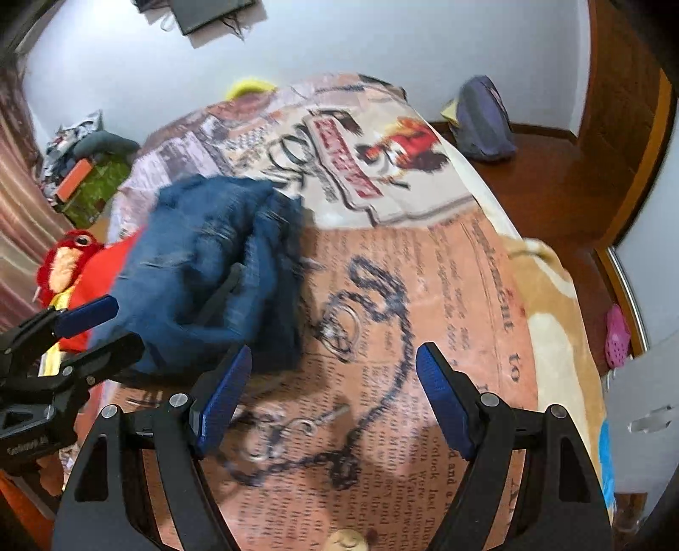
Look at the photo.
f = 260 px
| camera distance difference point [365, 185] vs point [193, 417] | 28 cm |
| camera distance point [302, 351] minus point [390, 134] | -19 cm |
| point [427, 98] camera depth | 110 cm |
